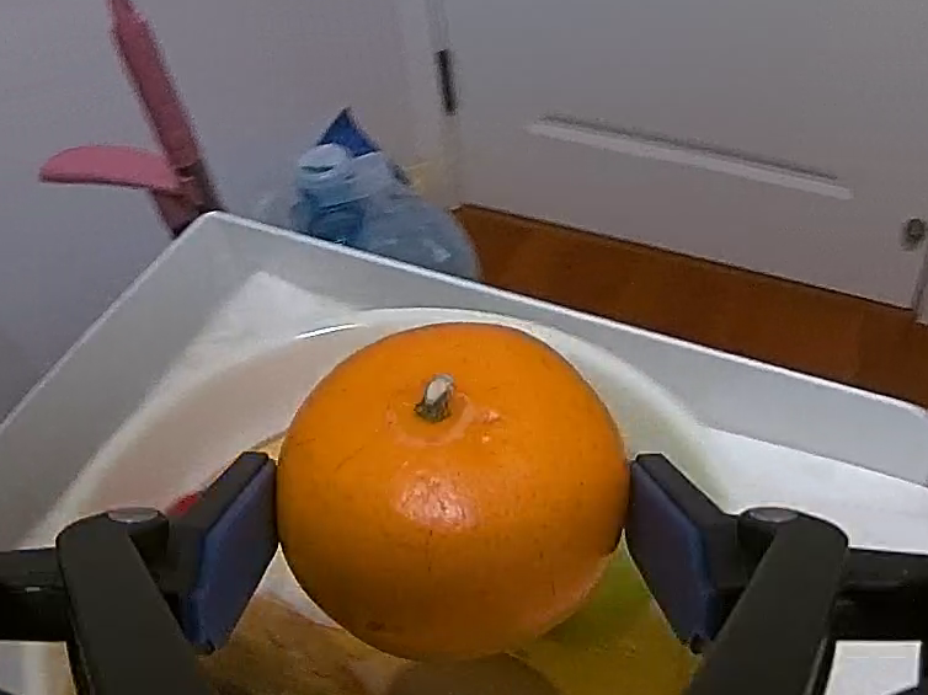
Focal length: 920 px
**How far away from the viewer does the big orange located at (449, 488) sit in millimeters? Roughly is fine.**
118

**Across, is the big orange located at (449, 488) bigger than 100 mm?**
No

